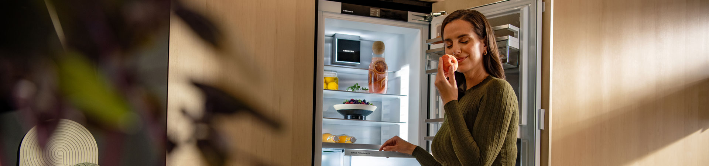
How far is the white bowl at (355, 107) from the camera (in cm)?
269.3
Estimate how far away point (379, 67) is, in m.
2.79
